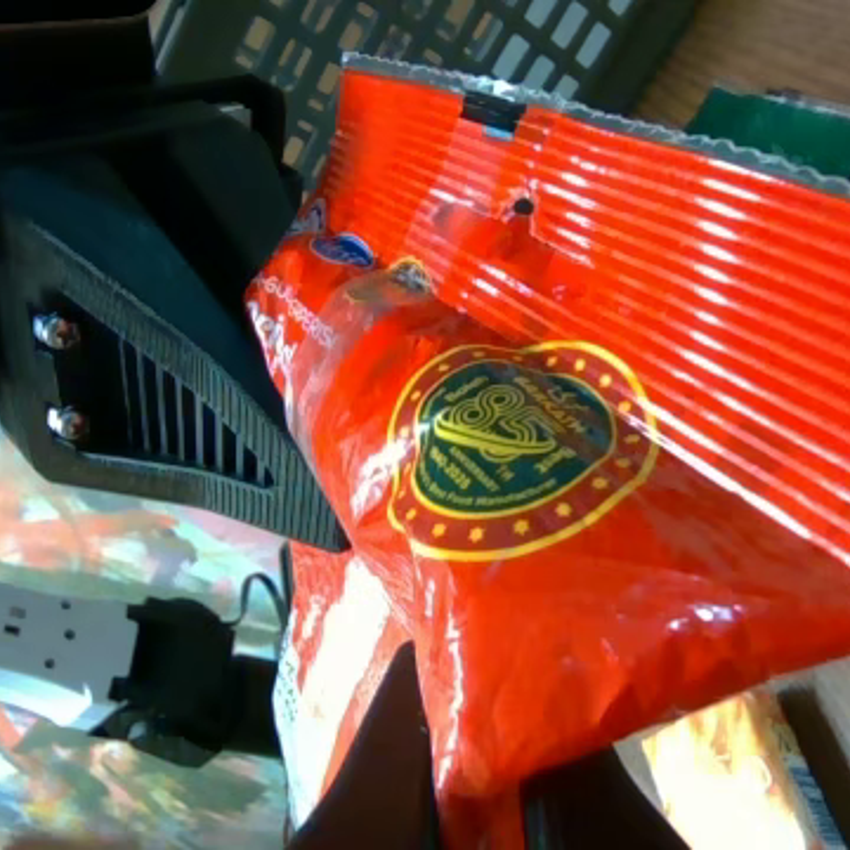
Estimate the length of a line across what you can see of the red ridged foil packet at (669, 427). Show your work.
Actual size ≈ 5.7 cm
Edge pixels: (567, 758), (755, 154)
Size in pixels = √((755 - 567)² + (758 - 154)²) = 633 px
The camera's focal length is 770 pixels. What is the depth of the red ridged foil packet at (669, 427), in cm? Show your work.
Depth = focal length × actual size / size in pixels = 770 × 5.7 / 633 = 6.9 cm
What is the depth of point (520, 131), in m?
0.094
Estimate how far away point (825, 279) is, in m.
0.066
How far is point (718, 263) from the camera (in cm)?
7.3
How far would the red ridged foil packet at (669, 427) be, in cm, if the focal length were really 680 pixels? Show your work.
Depth = focal length × actual size / size in pixels = 680 × 5.7 / 633 = 6.1 cm
